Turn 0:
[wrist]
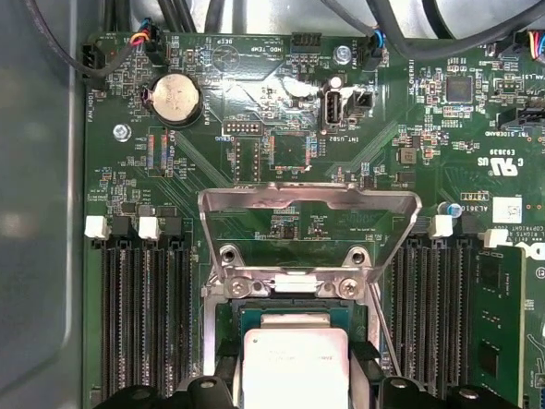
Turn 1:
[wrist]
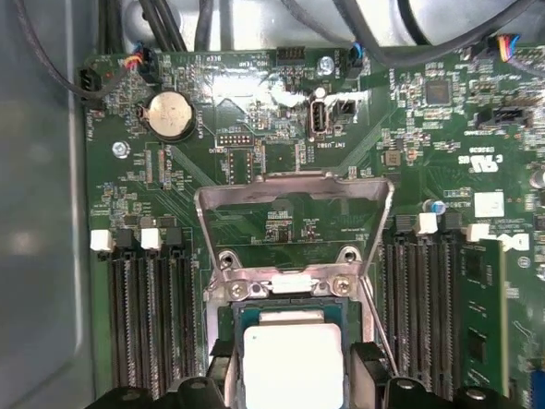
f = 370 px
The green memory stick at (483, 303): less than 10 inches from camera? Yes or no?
Yes
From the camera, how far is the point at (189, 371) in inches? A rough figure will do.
6
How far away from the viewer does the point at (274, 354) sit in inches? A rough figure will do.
6
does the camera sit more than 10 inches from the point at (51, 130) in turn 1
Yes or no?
No
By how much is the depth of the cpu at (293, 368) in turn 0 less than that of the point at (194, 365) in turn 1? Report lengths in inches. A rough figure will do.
1
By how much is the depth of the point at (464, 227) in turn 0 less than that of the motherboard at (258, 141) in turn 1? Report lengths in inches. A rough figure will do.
1
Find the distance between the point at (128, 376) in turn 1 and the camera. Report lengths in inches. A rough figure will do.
6
